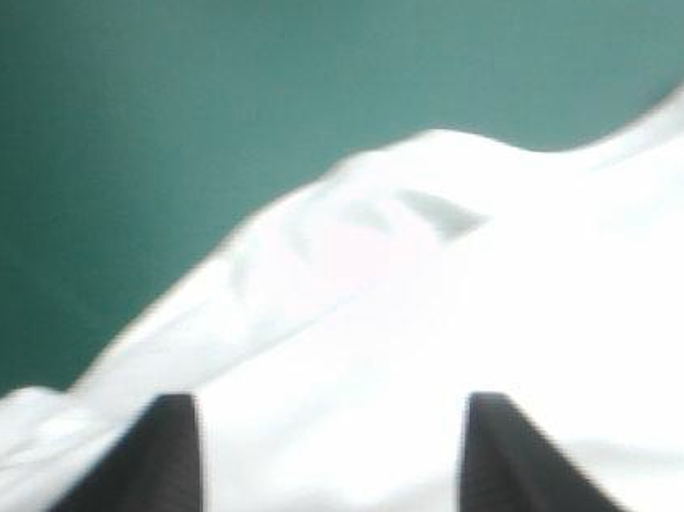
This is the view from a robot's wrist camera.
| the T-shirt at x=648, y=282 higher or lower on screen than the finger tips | higher |
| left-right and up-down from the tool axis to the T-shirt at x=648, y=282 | right 104 millimetres, then down 36 millimetres |
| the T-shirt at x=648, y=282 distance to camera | 267 millimetres |
